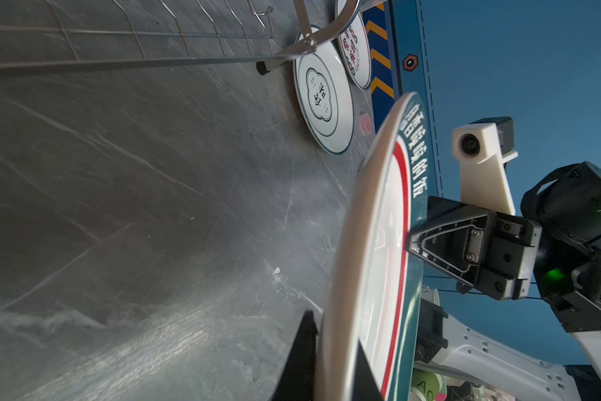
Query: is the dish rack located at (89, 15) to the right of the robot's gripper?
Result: No
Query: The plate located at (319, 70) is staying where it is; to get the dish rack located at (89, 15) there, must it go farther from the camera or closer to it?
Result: Farther
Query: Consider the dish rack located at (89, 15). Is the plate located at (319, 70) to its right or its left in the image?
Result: Right
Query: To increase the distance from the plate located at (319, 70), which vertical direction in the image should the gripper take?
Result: Down
